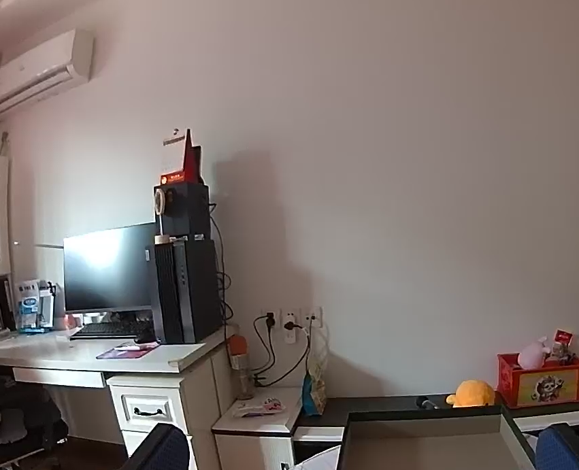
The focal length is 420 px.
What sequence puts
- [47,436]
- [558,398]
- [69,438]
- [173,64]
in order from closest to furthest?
[558,398], [47,436], [173,64], [69,438]

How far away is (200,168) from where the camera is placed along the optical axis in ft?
5.508

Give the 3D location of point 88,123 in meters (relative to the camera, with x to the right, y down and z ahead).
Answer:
(-1.077, -0.620, 1.998)

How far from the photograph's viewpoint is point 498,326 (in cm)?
152.8

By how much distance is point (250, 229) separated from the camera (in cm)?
176.7

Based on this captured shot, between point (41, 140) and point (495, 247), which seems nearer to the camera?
point (495, 247)

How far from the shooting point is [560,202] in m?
1.489

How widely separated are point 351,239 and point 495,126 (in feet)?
2.552

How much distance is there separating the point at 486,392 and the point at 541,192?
861 mm

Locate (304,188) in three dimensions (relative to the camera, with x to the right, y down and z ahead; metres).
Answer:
(0.058, -0.191, 1.725)

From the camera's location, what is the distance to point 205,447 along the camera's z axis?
130.9cm

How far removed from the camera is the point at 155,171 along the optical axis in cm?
188.4

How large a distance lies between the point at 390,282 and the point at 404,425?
3.331 feet

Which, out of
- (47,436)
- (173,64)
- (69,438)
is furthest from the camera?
(69,438)

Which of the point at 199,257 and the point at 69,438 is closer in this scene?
the point at 199,257

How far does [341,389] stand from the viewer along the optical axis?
1660mm

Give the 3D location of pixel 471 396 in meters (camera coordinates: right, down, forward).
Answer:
(0.627, 0.554, 1.276)

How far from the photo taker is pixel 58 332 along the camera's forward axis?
188.6 cm

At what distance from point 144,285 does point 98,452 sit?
1.114 m

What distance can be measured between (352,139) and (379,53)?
1.382 feet

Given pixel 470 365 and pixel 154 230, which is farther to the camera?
pixel 154 230

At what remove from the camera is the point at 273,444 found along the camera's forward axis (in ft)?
4.343

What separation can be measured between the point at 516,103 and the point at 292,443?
63.91 inches
